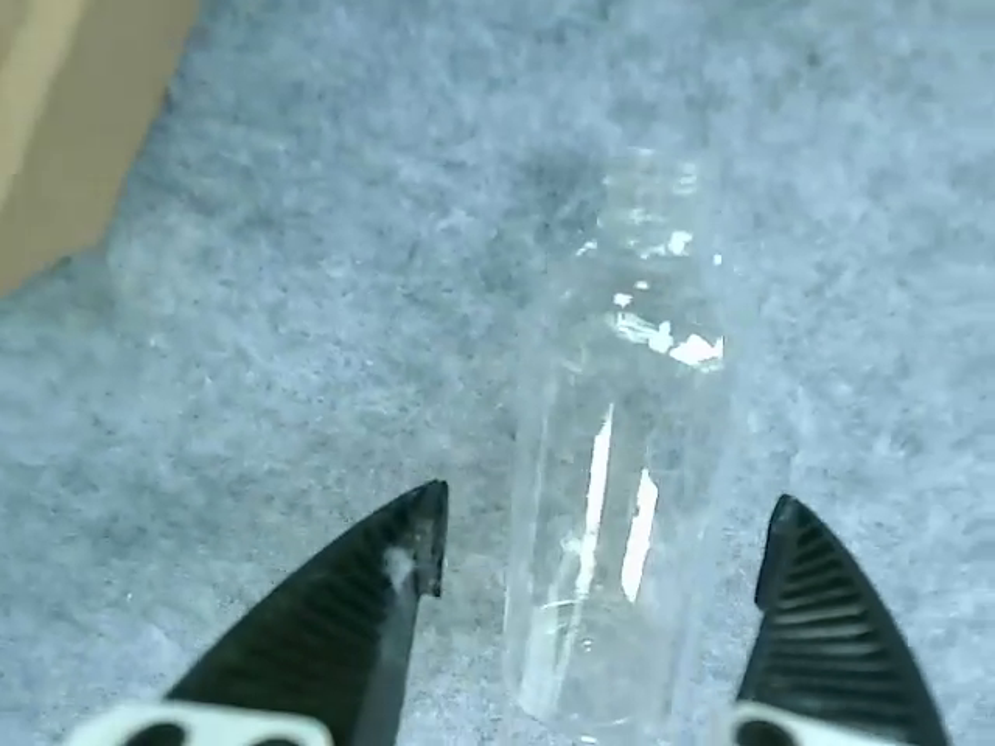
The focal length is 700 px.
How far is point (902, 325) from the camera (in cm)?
14.2
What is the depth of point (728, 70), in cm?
12.4
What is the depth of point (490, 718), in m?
0.195
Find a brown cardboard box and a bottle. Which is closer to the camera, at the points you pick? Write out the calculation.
Brown cardboard box: pixel (87, 66), depth ≈ 9.5 cm
Bottle: pixel (624, 400), depth ≈ 15.2 cm
Depths: 9.5 < 15.2
Answer: brown cardboard box
